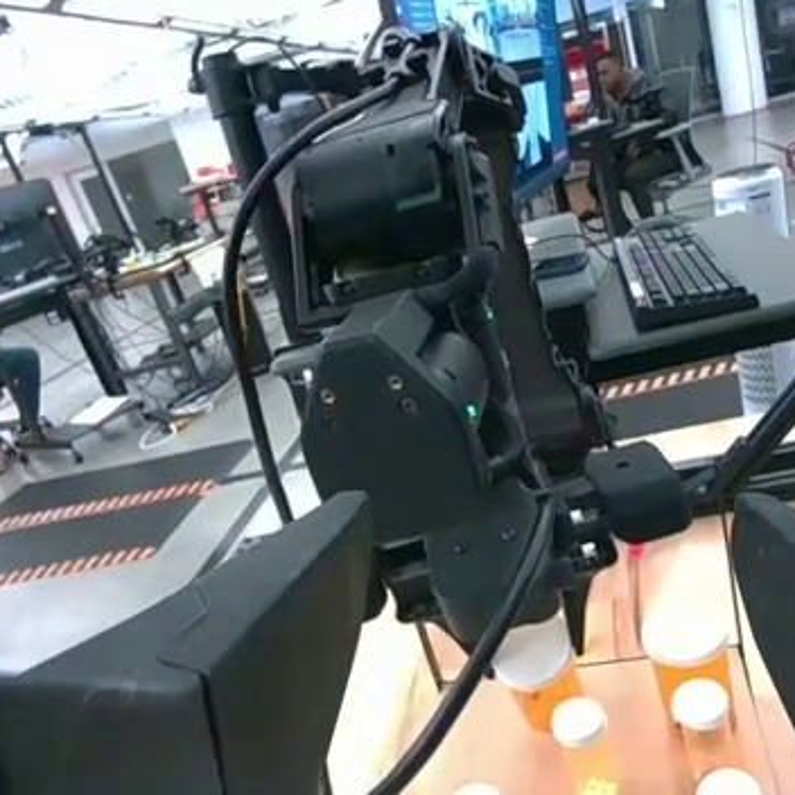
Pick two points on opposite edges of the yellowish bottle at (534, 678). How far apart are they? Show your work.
Physical size ≈ 3.8 cm
Edges: (507, 686), (575, 667)
Size in the image = sqrt((575 - 507)^2 + (686 - 667)^2) = 71 px
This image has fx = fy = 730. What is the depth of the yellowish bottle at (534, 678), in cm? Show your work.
Distance from the camera = focal length * physical size / size in the image = 730 * 3.8 / 71 = 39.1 cm
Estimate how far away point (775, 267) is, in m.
1.021
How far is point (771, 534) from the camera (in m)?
0.093
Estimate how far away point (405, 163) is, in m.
0.281
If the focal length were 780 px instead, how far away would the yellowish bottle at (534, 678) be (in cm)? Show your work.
Distance from the camera = focal length * physical size / size in the image = 780 * 3.8 / 71 = 41.7 cm
